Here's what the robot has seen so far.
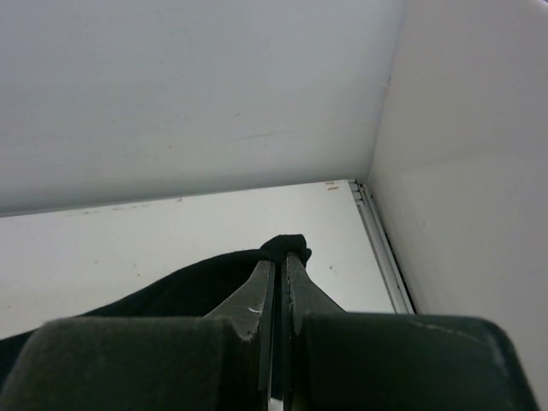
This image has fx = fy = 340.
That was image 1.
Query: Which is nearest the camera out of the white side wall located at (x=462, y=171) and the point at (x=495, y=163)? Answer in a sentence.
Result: Of the white side wall located at (x=462, y=171) and the point at (x=495, y=163), the shallower in depth is the point at (x=495, y=163).
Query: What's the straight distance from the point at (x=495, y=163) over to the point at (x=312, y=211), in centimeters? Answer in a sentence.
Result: The point at (x=312, y=211) lies at a distance from the point at (x=495, y=163) of about 45.4 centimeters.
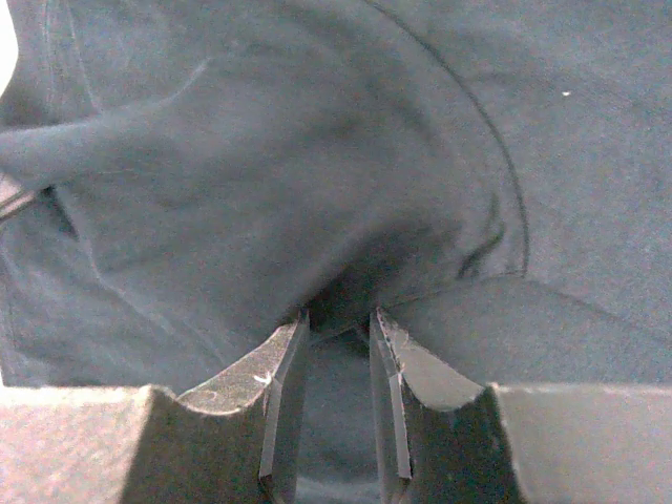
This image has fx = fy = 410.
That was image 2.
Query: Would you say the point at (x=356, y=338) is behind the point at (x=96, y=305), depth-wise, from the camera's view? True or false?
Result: false
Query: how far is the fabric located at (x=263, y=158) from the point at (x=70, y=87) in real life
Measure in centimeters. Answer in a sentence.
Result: A string stretched from the point at (x=70, y=87) to the fabric located at (x=263, y=158) would measure 9.5 centimeters.
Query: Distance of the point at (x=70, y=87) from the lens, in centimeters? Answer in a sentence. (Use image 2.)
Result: From the lens, the point at (x=70, y=87) is about 17.0 centimeters away.
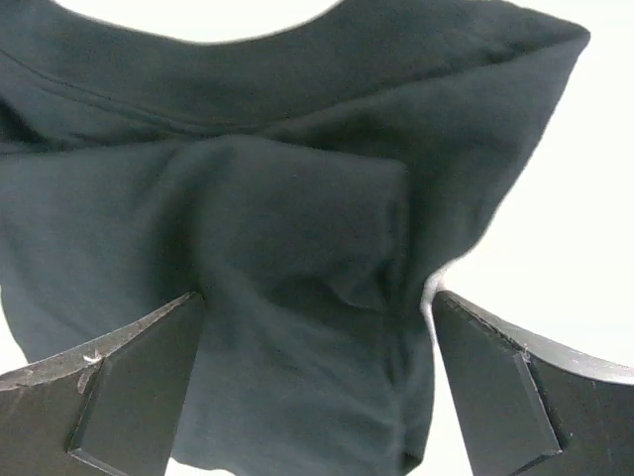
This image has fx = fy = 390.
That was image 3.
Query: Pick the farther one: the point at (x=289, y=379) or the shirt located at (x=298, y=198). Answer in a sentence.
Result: Of the point at (x=289, y=379) and the shirt located at (x=298, y=198), the camera is farther from the point at (x=289, y=379).
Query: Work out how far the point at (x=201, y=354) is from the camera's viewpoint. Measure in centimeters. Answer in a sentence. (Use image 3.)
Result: In camera coordinates, the point at (x=201, y=354) has a depth of 16.9 centimeters.
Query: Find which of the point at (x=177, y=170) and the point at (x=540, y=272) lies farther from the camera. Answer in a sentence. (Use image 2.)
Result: Of the point at (x=177, y=170) and the point at (x=540, y=272), the one with the larger depth is the point at (x=177, y=170).
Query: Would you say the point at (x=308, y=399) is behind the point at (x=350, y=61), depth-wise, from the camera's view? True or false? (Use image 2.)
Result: true
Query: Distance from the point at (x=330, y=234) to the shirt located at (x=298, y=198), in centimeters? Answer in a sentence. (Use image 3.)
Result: The Euclidean distance from the shirt located at (x=298, y=198) to the point at (x=330, y=234) measures 1.7 centimeters.
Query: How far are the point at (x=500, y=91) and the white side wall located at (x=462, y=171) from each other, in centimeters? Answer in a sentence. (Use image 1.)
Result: The 3D distance between the point at (x=500, y=91) and the white side wall located at (x=462, y=171) comes to 13.8 centimeters.
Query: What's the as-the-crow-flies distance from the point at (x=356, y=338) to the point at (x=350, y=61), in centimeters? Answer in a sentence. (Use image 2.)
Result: The point at (x=356, y=338) and the point at (x=350, y=61) are 9.8 centimeters apart.
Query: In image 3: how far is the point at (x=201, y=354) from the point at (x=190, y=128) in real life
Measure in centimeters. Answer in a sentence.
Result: The straight-line distance between the point at (x=190, y=128) and the point at (x=201, y=354) is 9.5 centimeters.
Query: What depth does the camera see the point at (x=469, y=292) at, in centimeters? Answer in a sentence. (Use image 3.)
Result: From where the picture was taken, the point at (x=469, y=292) is about 14.9 centimeters away.
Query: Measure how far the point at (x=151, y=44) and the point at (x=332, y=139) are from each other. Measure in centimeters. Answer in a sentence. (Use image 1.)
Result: In the real scene, the point at (x=151, y=44) and the point at (x=332, y=139) are separated by 46.1 centimeters, point to point.
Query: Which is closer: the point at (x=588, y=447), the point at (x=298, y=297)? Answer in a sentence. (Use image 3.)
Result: The nearer to the camera, of the point at (x=588, y=447) and the point at (x=298, y=297), is the point at (x=588, y=447).
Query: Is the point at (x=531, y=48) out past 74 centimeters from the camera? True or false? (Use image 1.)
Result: false
